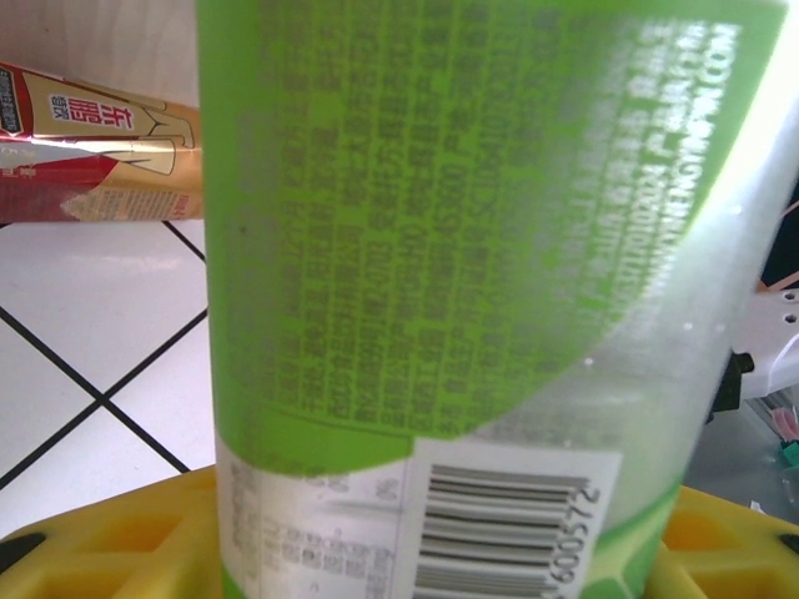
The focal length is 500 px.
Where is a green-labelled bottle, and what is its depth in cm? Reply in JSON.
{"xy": [476, 275], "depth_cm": 4.3}
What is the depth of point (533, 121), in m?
0.040
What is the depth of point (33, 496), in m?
0.209
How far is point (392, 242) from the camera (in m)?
0.043
